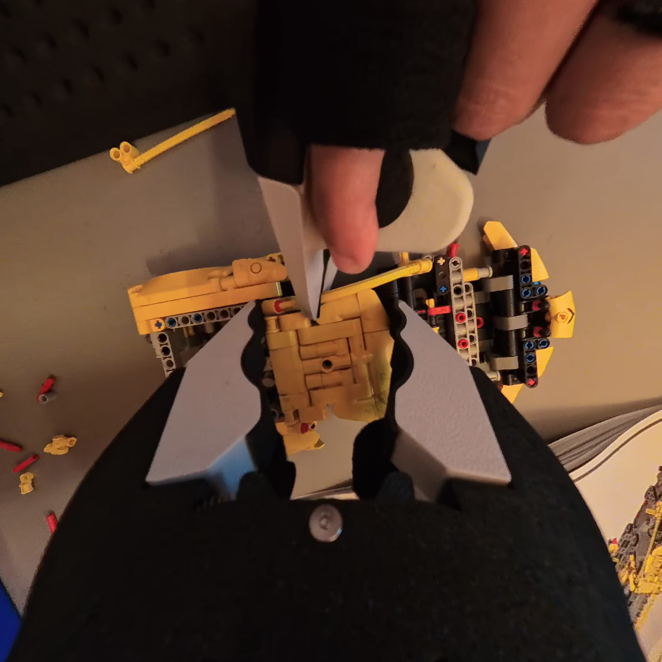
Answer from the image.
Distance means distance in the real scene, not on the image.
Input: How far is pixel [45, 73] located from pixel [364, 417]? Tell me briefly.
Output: Around 0.273 m, point to point.
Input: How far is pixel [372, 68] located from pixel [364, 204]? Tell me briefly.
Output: Around 0.027 m, point to point.
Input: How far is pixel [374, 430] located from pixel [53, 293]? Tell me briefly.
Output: Around 0.256 m, point to point.
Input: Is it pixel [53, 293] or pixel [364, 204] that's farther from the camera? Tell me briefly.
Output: Pixel [53, 293], by depth.
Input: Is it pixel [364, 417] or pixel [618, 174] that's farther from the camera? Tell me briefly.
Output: Pixel [618, 174].
